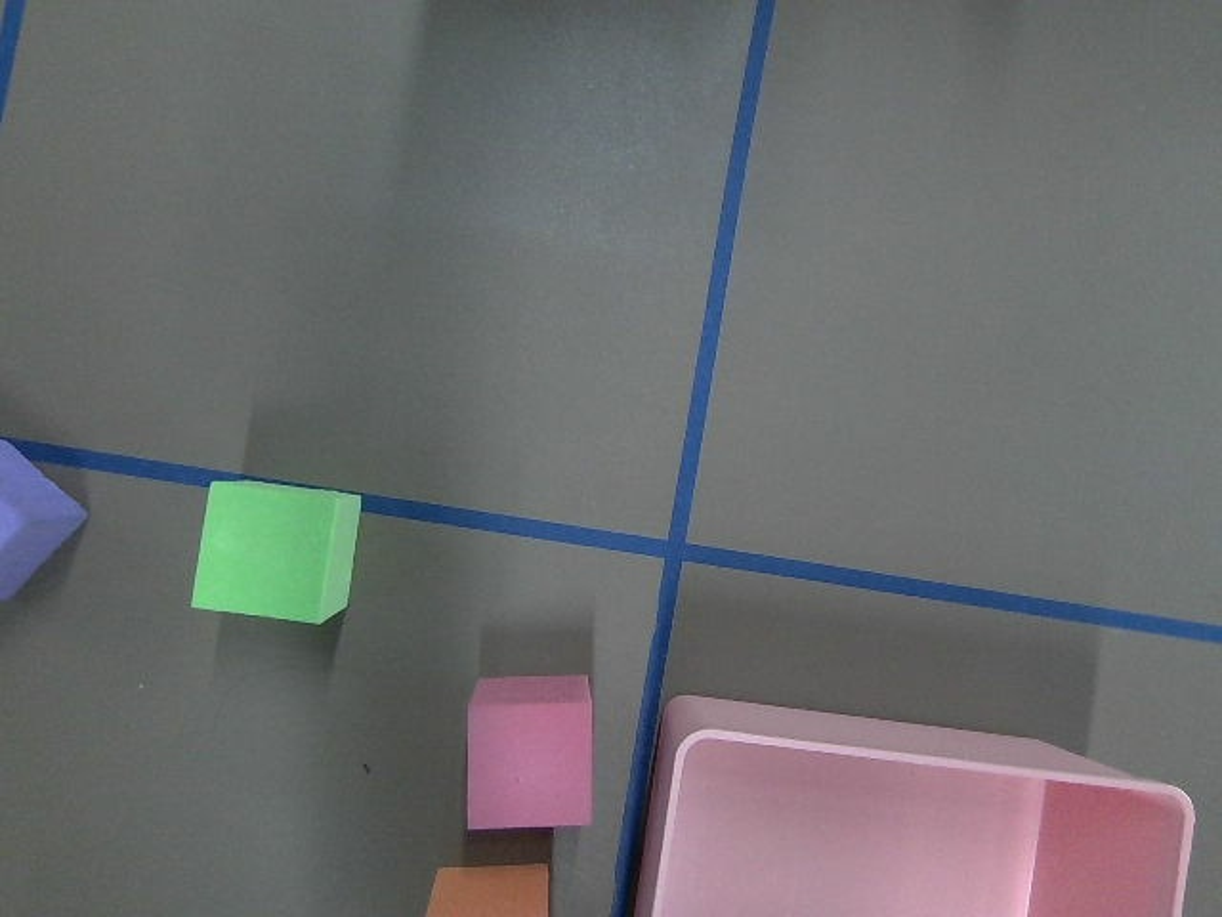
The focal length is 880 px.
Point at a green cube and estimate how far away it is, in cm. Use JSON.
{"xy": [277, 545], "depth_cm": 41.6}
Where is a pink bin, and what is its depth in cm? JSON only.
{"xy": [787, 812], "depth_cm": 49.1}
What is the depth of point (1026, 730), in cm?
50.3
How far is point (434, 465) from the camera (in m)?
0.48
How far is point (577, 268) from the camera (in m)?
0.49
